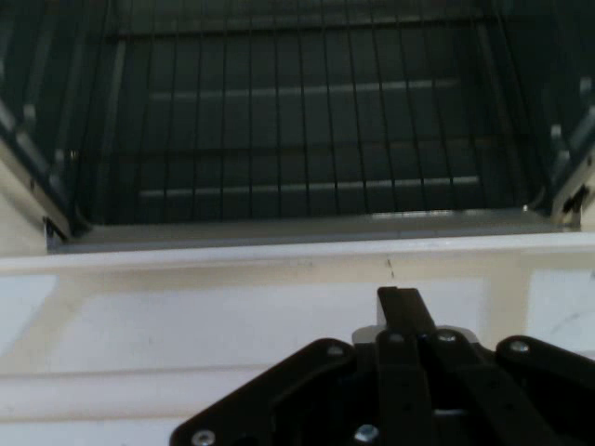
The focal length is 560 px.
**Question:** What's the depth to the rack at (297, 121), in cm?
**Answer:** 53.7

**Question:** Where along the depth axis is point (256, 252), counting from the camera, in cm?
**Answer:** 41.5

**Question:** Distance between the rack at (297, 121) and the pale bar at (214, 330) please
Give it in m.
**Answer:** 0.213

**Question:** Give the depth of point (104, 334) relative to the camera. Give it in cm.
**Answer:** 45.3

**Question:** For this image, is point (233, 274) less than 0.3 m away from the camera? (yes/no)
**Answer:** No

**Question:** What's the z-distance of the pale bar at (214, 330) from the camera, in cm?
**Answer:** 45.1

